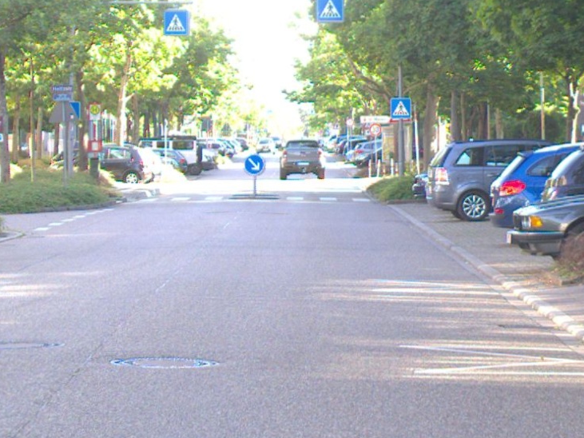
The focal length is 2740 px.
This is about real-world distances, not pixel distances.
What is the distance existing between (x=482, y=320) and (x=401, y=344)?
3448mm

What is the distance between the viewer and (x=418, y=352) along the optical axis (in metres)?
20.6

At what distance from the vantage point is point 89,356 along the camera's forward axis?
1966 centimetres

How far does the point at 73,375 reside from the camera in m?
18.3

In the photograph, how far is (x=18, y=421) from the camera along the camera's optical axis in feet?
50.4

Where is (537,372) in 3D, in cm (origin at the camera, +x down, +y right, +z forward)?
(106, 170, 1895)

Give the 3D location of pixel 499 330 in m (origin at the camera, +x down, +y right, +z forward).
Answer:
(0.94, 1.76, 23.13)

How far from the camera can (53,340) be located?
21354 mm

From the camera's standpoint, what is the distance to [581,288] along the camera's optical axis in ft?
94.7

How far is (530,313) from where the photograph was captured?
25.7m

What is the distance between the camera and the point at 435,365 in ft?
63.6

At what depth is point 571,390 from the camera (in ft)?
57.9

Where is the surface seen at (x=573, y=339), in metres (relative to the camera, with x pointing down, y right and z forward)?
(0.98, 2.30, 22.41)
